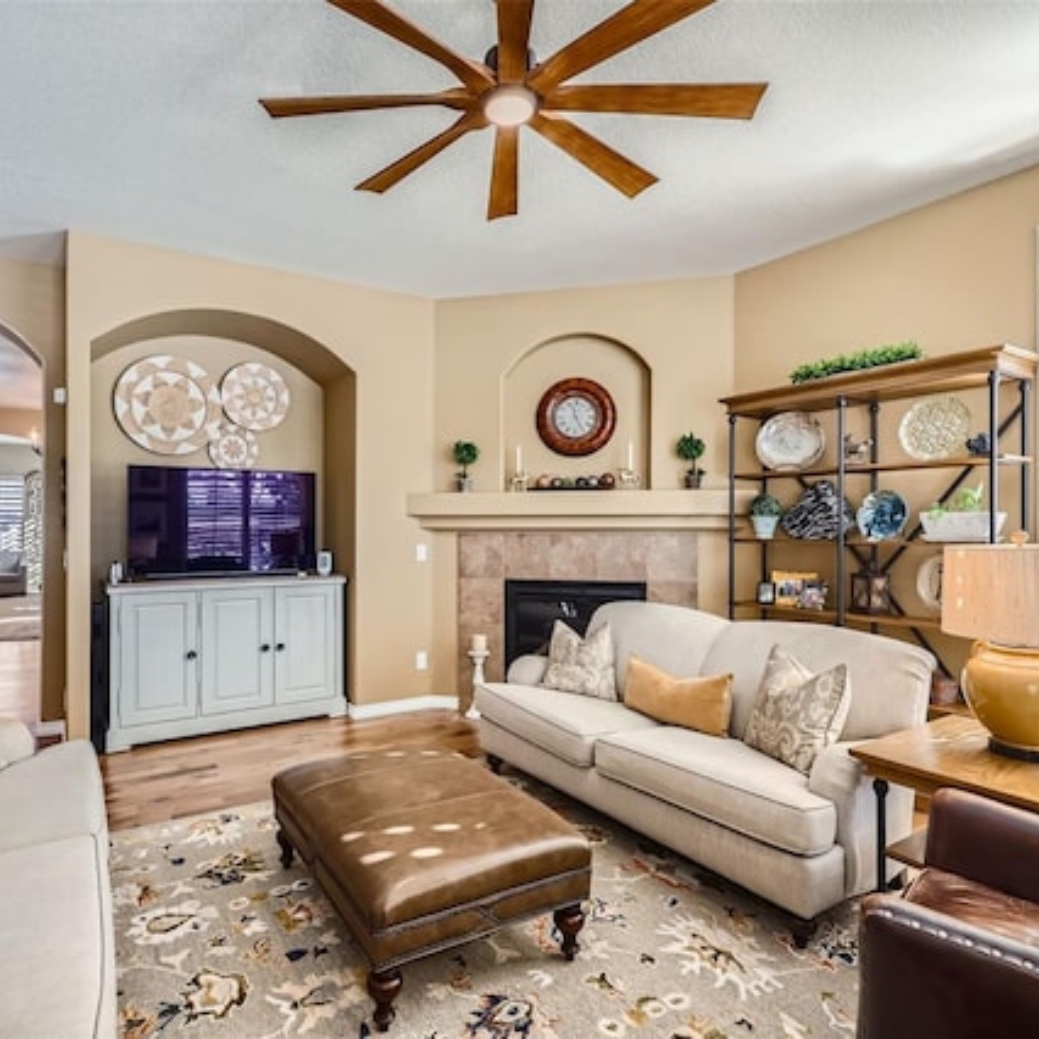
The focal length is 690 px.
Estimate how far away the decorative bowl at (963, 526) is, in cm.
310.9
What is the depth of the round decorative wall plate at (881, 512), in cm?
356.8
